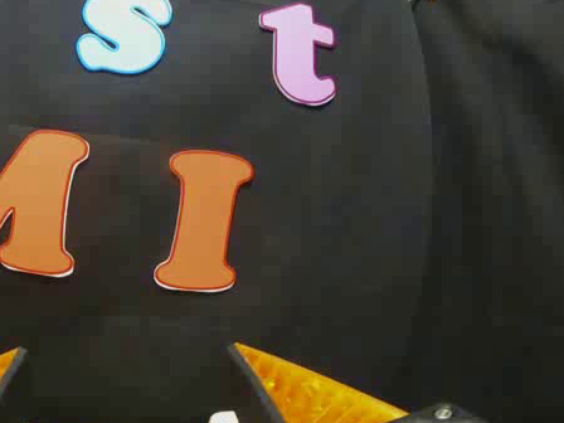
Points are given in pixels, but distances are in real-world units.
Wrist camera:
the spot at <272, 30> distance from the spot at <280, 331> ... 73.9 cm
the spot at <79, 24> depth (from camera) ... 67.0 cm
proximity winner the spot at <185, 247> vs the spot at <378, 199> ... The spot at <185, 247>
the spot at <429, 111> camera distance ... 101.1 cm
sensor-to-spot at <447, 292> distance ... 85.5 cm
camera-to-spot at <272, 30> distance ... 83.7 cm
